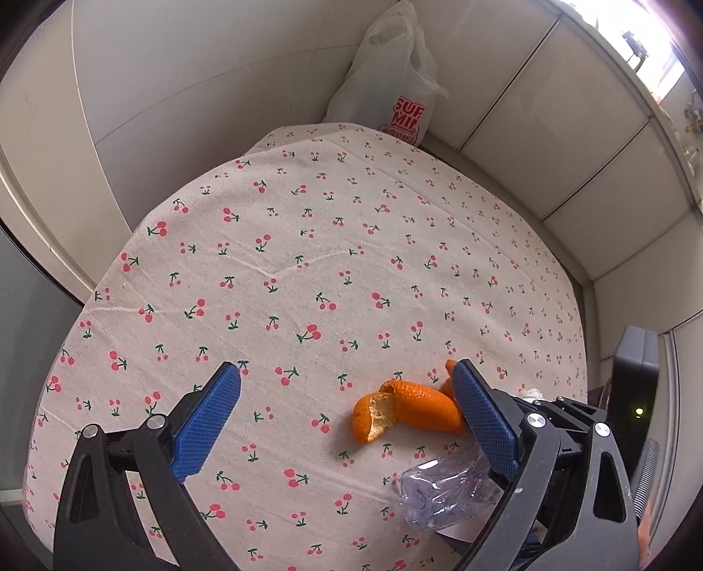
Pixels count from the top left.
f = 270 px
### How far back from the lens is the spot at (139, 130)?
Its depth is about 207 mm.

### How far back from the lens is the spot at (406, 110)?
Its depth is about 562 mm.

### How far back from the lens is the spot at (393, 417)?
Its depth is about 180 mm.

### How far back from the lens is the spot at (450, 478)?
Its depth is about 171 mm.

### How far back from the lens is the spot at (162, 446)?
Its depth is about 56 mm.

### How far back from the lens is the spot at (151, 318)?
Its depth is about 160 mm.

